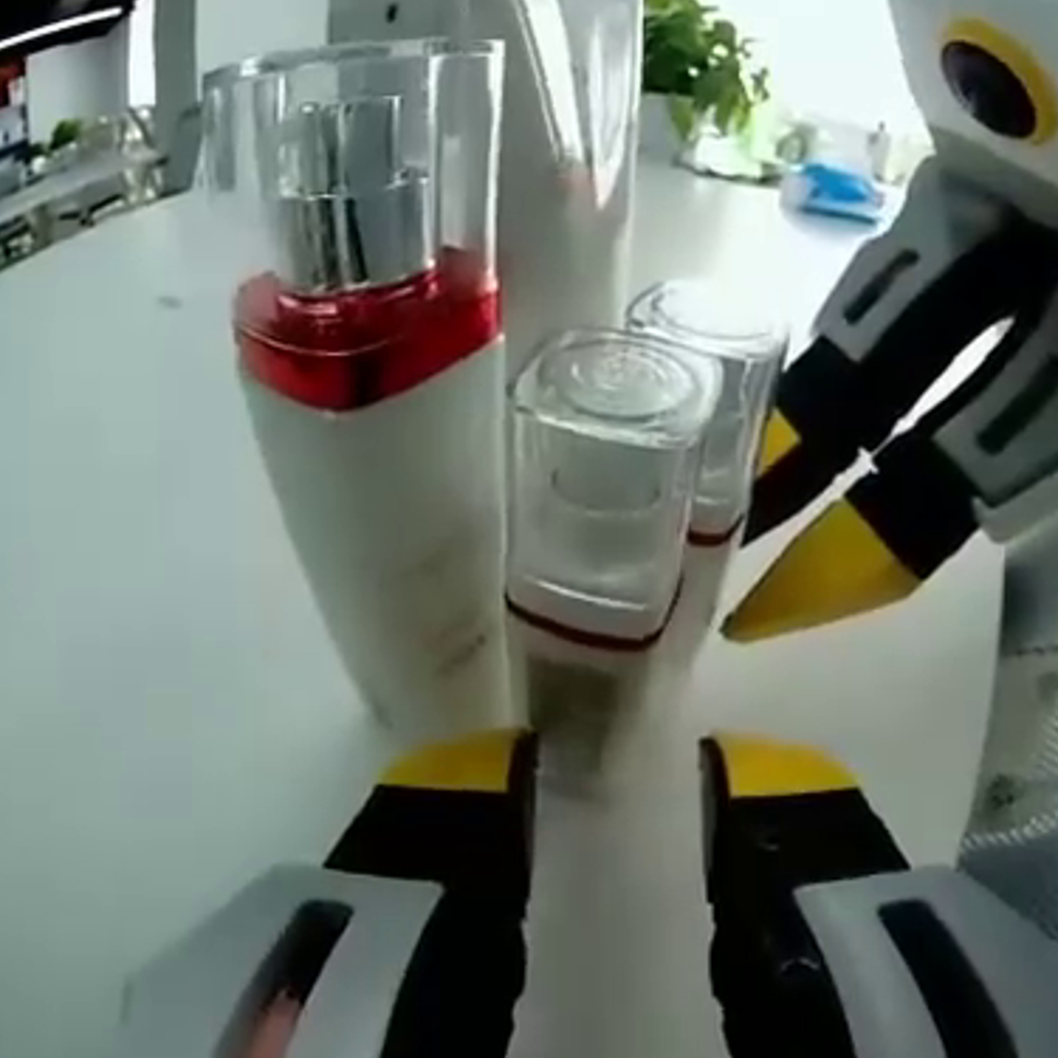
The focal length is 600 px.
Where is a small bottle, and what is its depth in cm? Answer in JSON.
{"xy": [607, 404], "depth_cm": 7.9}
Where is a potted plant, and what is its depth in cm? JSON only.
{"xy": [701, 74], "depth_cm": 91.1}
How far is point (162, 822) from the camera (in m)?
0.111
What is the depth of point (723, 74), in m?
0.914
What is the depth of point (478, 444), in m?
0.097
